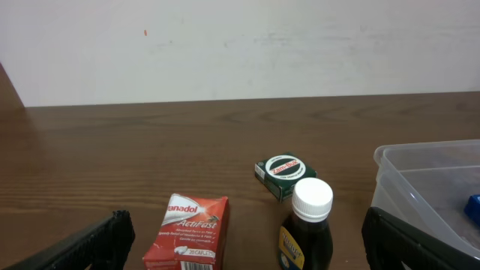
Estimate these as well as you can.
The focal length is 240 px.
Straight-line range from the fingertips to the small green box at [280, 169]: 26 cm.
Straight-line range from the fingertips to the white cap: 10 cm.
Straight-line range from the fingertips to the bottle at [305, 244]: 13 cm.
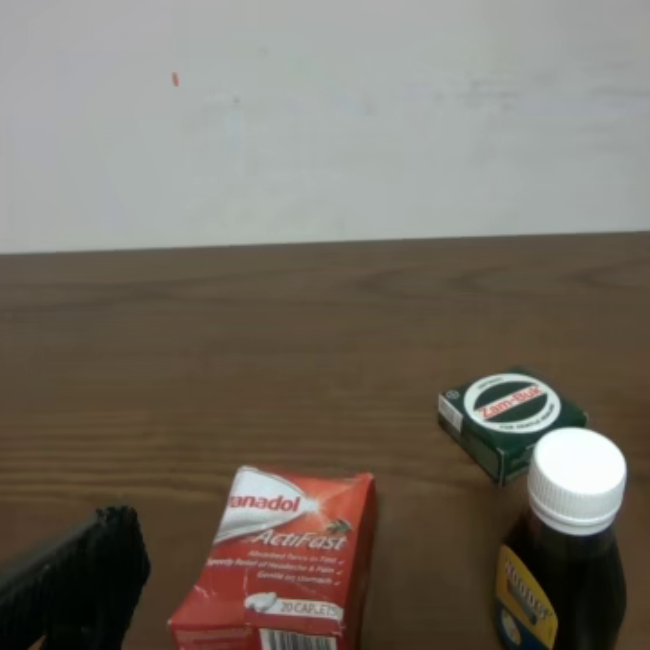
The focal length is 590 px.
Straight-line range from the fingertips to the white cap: 10 cm.
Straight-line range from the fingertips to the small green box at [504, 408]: 26 cm.
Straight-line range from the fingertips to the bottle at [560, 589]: 13 cm.
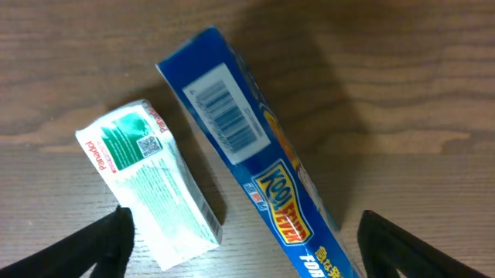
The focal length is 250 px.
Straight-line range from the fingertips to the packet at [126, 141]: 12 cm.
